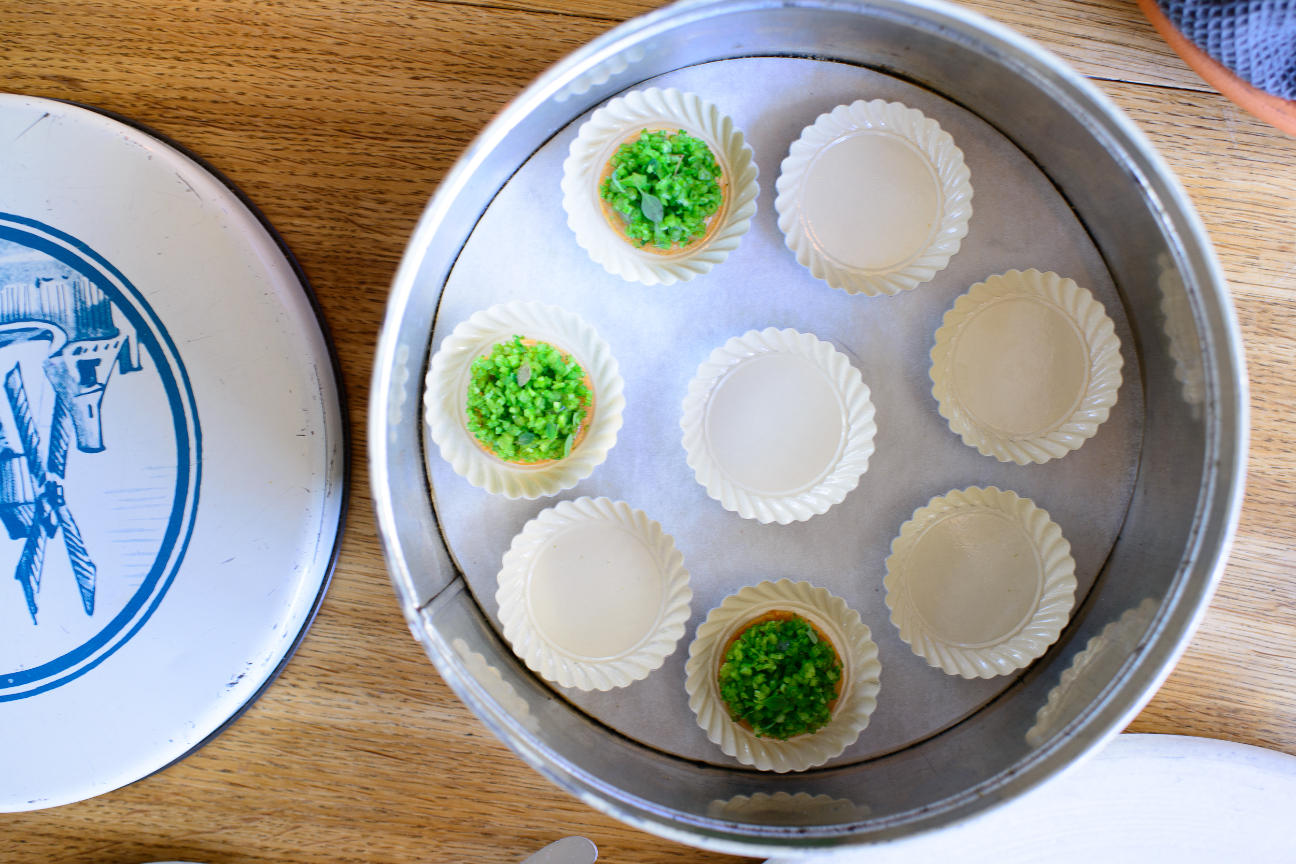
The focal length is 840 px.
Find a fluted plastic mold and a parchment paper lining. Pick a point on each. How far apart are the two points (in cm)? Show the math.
Fluted plastic mold: pixel (832, 629), depth ≈ 28.0 cm
Parchment paper lining: pixel (833, 317), depth ≈ 28.5 cm
Gap in the image plane ≈ 10.4 cm
Depth gap = 28.5 − 28.0 = 0.5 cm
Straight-line distance = √(gap in the image plane² + depth gap²) = √(10.4² + 0.5²) = 10.4 cm
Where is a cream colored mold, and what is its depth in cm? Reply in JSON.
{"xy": [875, 198], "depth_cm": 28.1}
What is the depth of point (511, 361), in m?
0.267
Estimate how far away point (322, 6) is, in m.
0.295
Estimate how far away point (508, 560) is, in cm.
27.7
